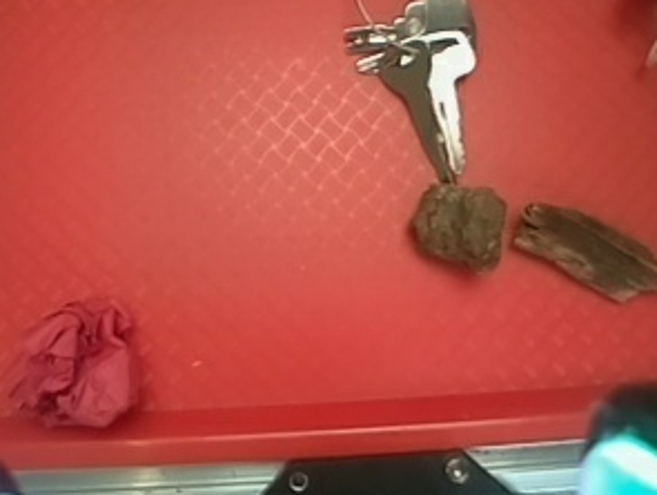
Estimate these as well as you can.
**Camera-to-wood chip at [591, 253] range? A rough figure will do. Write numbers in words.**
Two hundred eighty-eight millimetres

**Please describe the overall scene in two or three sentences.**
Several small items lie on a red surface with a woven-looking texture and a raised edge. They include some metal keys, a rough brown lump, a piece of what appears to be wood or bark, and a crumpled pinkish-red item. Part of a metal rail and a black fitting can be seen beneath the edge of the surface.

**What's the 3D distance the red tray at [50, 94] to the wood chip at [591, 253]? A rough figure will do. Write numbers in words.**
Two hundred thirty-one millimetres

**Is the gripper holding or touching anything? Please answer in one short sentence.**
The gripper does not appear to be holding or touching anything.

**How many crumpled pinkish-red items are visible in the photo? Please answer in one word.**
One

